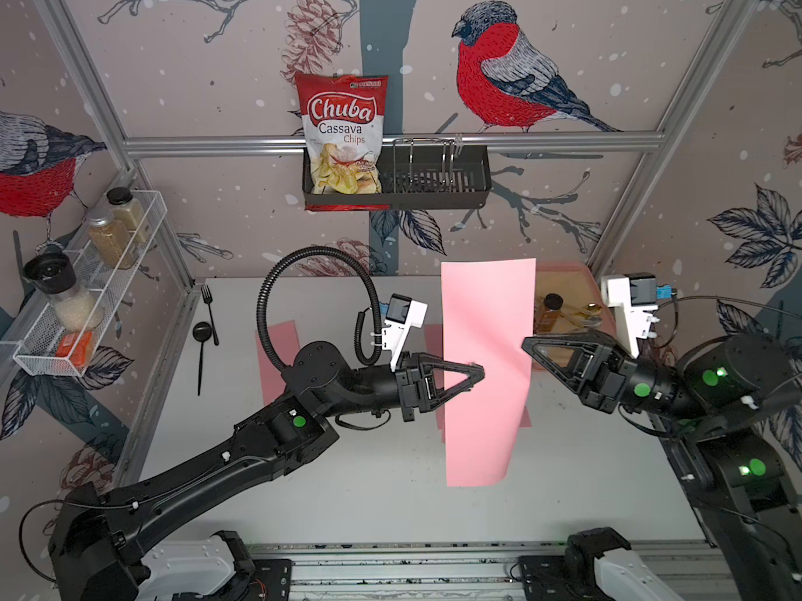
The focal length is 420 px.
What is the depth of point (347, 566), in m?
0.774
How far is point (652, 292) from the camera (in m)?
0.440
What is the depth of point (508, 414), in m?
0.534
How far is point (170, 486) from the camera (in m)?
0.435
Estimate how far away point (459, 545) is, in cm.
81.2
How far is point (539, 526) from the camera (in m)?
0.813
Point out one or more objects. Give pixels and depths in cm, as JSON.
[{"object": "spice jar silver lid", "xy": [111, 239], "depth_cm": 76.6}, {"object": "aluminium base rail", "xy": [383, 579], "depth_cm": 76.3}, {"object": "spice jar dark lid", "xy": [129, 214], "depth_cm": 82.3}, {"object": "small red packet", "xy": [77, 349], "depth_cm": 66.5}, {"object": "black ladle spoon", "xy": [202, 332], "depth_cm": 110.9}, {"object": "black fork", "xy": [208, 298], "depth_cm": 118.9}]
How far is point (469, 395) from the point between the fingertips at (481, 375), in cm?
3.0
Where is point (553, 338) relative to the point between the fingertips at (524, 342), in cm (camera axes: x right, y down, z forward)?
2.8, -0.6, -1.4
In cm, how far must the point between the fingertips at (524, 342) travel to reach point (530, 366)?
3.3
